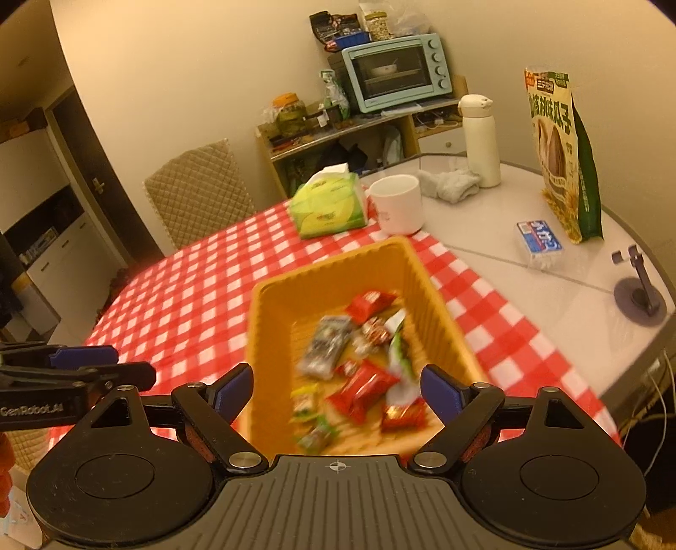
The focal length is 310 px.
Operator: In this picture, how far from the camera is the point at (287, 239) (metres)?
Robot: About 0.639 metres
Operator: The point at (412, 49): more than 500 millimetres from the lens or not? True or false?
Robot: True
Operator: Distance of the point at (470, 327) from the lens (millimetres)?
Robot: About 339 millimetres
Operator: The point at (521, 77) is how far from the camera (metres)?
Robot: About 0.763 metres
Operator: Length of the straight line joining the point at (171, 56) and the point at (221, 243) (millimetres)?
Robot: About 1126 millimetres
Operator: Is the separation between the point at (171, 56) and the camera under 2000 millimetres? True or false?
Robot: True
